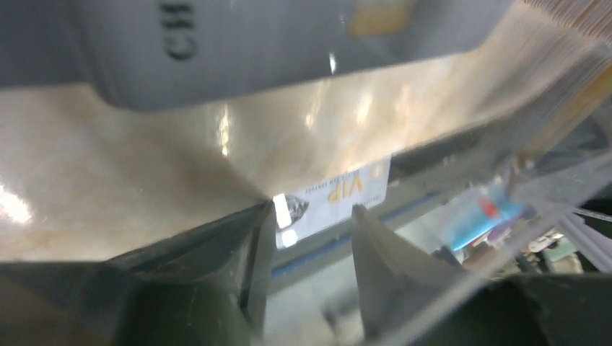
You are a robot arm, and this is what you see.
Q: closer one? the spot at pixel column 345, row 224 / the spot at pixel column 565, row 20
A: the spot at pixel column 565, row 20
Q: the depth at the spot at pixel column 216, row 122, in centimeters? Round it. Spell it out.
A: nine centimetres
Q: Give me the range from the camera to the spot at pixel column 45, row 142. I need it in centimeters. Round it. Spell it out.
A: six centimetres
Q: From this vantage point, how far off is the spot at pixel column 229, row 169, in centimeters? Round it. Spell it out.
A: eleven centimetres
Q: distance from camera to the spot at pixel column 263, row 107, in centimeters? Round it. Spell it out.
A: nine centimetres
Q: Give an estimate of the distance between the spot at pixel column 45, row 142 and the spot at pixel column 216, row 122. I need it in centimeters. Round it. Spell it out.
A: four centimetres
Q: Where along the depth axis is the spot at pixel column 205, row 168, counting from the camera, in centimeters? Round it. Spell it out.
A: ten centimetres
